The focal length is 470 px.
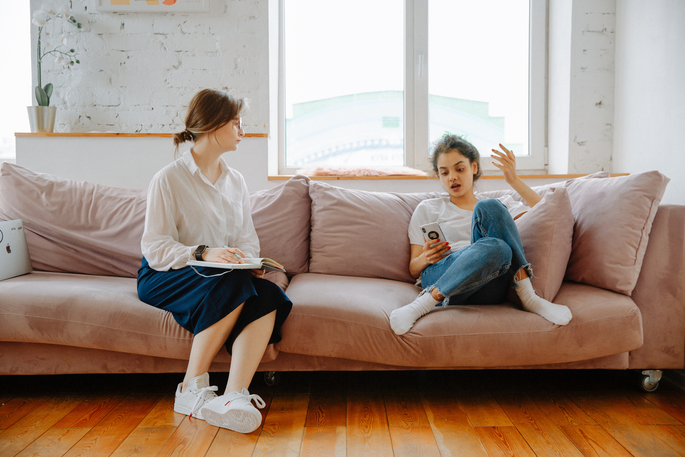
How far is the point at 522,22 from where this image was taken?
311 centimetres

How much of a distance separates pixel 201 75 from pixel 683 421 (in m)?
2.78

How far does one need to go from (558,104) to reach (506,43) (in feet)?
1.80

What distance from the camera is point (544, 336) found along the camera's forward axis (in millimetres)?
1464

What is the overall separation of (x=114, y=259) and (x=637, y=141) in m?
2.73

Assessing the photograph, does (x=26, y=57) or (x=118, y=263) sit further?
(x=26, y=57)

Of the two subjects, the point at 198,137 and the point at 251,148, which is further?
the point at 251,148

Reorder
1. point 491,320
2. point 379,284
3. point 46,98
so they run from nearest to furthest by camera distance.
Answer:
1. point 491,320
2. point 379,284
3. point 46,98

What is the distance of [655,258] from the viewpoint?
1598 mm

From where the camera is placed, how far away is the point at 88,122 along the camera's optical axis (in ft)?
9.19

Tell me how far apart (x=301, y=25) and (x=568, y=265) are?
7.58ft

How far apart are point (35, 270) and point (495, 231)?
6.11ft

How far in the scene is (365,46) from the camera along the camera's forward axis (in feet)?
10.2

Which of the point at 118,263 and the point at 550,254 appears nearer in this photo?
the point at 550,254

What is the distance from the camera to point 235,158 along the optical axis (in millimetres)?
2697

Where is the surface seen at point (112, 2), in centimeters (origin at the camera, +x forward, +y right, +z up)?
(274, -135, 133)

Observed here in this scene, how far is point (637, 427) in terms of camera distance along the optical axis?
1364 millimetres

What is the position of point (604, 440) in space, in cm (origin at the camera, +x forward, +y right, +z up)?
(129, 72, -59)

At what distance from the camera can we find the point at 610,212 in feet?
5.40

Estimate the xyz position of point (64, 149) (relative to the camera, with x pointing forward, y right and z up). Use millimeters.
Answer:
(2637, -1576, 445)

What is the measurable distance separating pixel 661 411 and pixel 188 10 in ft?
9.74

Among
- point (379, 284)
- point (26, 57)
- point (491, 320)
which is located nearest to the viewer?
point (491, 320)

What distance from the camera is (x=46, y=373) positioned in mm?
1567
